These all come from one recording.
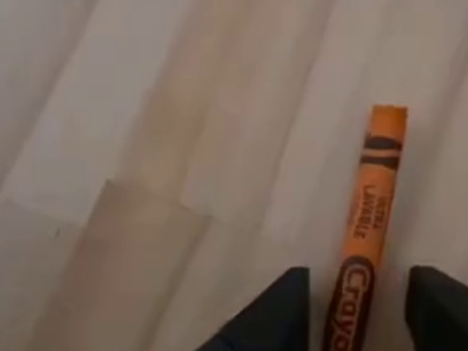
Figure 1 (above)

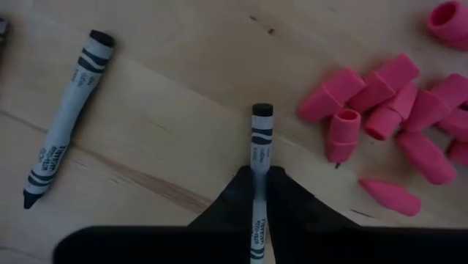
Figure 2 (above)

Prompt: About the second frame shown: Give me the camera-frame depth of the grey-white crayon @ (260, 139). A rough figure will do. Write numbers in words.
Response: four inches

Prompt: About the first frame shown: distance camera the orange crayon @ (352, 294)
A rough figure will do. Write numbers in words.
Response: four inches

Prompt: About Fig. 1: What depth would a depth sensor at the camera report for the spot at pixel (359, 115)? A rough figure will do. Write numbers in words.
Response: four inches

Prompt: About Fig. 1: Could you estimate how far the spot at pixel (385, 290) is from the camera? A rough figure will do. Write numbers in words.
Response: four inches

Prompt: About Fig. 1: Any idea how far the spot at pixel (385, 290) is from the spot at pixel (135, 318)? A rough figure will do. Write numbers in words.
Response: two inches

